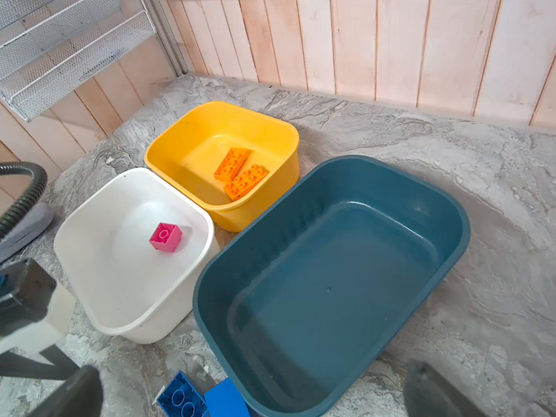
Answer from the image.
To move the blue brick at (182, 402) toward the middle of the image, do I slide it right or left?
right
Seen through the front of a slide of this image, which side holds the white tub at (133, 282), right or left?
left
